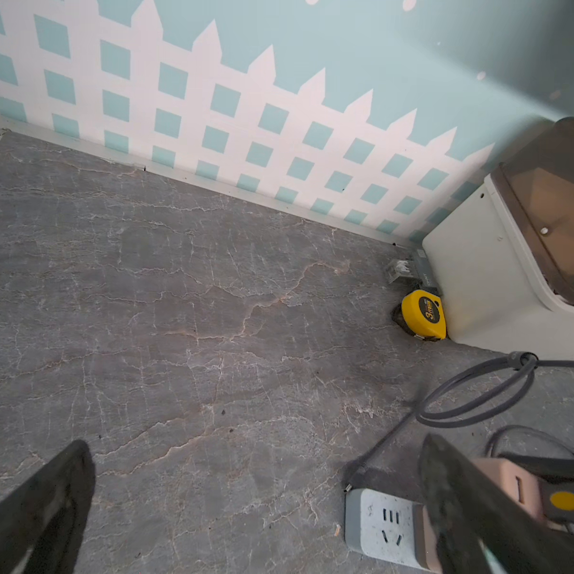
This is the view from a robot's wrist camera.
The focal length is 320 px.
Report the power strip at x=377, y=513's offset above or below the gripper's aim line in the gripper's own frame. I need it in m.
0.200 down

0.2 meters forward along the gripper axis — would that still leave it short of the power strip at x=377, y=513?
No

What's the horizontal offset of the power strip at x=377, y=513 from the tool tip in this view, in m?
0.105 to the right

